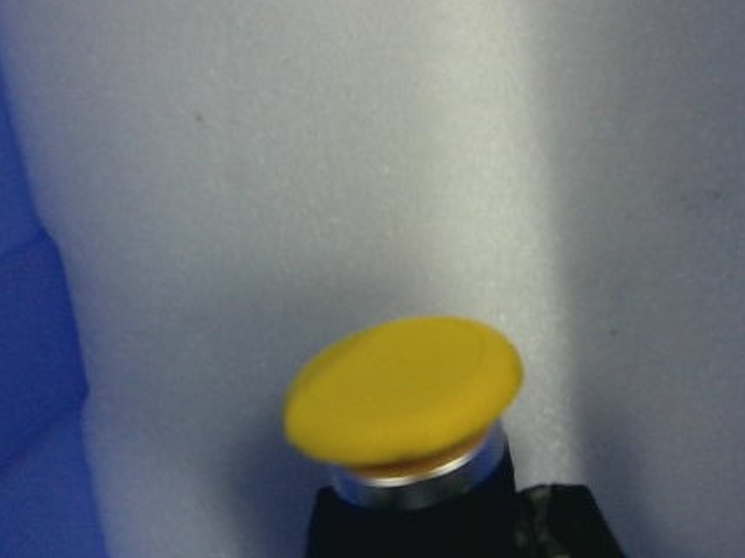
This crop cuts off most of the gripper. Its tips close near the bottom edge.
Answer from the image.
how far is the yellow button at pixel (403, 390) off the gripper centerline, left or right, in millimetres? Roughly is fine.
10 left
Report the yellow button at pixel (403, 390)'s offset above or below the gripper's aim line in the gripper's own frame. In millimetres, please. Roughly is fine.
36 up
